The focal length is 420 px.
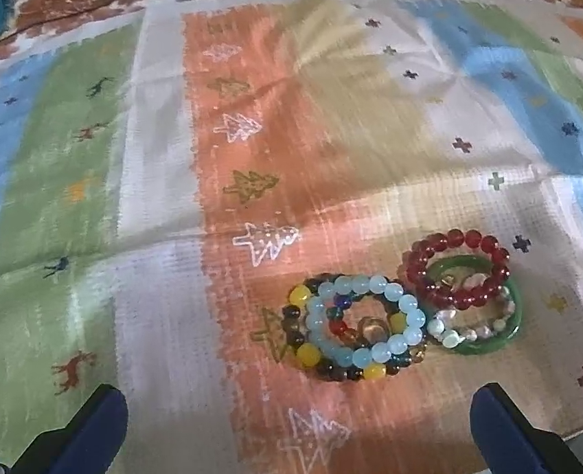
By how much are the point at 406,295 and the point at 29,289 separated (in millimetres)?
257

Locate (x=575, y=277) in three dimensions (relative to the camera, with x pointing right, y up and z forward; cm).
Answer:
(21.6, -2.6, 26.7)

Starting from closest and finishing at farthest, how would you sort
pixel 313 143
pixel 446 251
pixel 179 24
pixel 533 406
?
pixel 533 406, pixel 446 251, pixel 313 143, pixel 179 24

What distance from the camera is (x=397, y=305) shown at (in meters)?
0.249

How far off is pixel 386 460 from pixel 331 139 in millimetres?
255

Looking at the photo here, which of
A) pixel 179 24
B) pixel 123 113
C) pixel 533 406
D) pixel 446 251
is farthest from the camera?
pixel 179 24

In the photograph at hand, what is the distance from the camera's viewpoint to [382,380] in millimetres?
236

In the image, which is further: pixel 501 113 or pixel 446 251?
pixel 501 113

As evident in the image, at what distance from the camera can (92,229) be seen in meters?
0.297

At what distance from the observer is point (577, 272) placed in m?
0.270

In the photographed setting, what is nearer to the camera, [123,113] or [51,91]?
[123,113]

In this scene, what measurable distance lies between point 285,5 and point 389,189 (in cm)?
37.0

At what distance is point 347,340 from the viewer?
0.249m

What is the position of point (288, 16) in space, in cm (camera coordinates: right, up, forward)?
(-0.5, 28.7, 49.6)

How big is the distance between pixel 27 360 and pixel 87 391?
0.180 ft

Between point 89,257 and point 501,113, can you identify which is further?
point 501,113

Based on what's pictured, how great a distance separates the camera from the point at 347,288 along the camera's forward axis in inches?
10.21

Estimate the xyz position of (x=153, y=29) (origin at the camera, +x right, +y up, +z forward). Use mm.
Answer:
(-180, 274, 486)

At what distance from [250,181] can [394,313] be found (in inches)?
5.99

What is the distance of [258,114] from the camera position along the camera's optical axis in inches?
14.84

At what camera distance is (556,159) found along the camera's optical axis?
0.345 metres

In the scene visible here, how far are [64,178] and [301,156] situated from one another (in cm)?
20.8

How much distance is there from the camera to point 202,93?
39.5 centimetres
